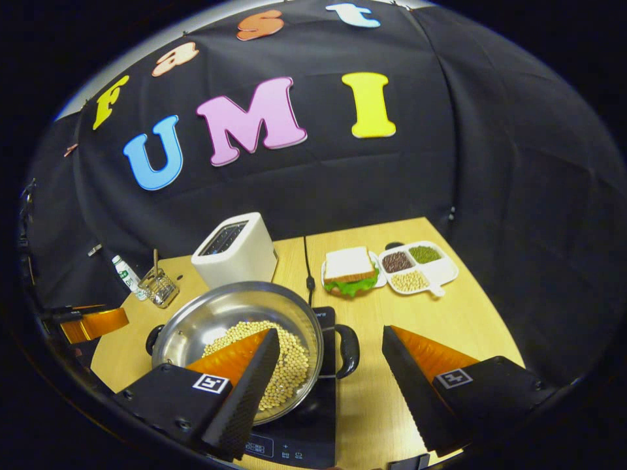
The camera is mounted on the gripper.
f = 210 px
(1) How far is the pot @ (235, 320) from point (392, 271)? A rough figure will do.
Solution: about 33 cm
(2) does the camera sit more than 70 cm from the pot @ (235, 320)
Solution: no
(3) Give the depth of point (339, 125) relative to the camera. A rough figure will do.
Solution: about 62 cm
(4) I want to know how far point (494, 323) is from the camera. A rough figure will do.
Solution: about 23 cm
